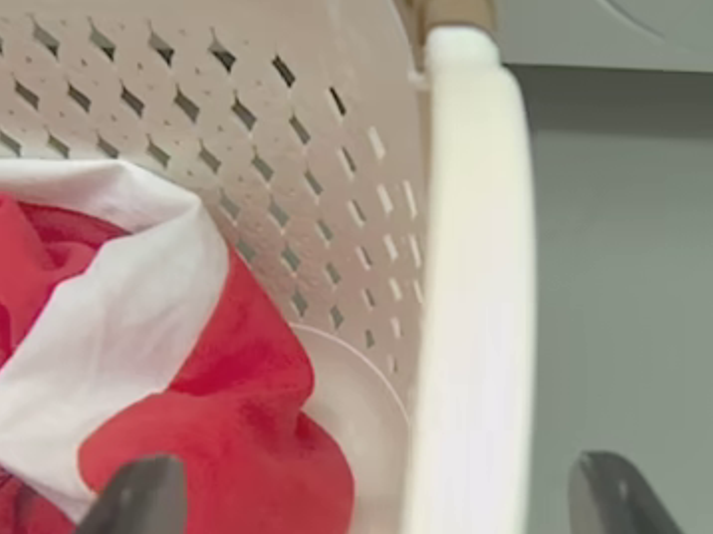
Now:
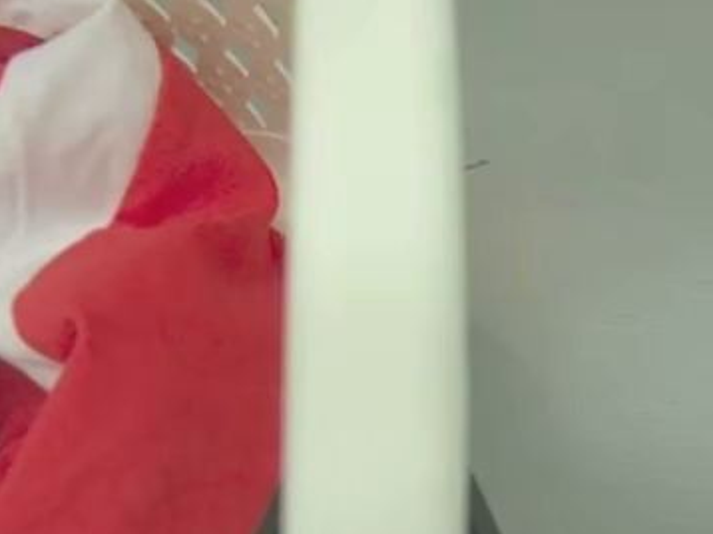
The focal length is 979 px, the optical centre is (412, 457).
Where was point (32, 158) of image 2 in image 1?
moved
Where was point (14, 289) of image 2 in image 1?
moved
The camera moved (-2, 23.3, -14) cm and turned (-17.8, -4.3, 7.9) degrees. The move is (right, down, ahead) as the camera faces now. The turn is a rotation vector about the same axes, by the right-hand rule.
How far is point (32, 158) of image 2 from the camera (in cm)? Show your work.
In image 1: it moved, so can't triangulate
Depth ≈ 17.6 cm
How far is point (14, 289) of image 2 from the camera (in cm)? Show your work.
In image 1: it moved, so can't triangulate
Depth ≈ 17.6 cm
